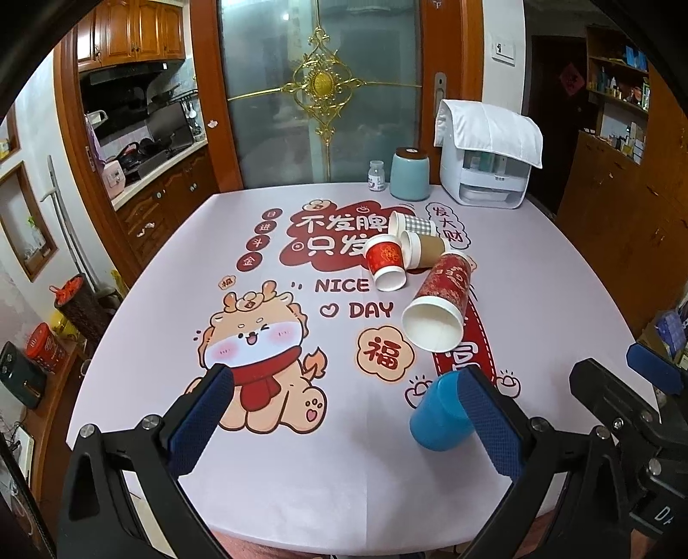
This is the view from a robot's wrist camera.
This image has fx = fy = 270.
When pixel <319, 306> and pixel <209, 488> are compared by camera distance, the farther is pixel <319, 306>.
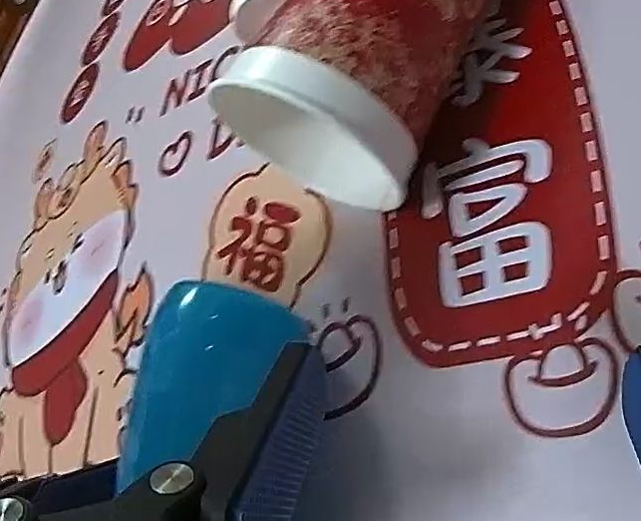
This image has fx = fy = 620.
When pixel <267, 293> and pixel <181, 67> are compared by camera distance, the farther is pixel <181, 67>.
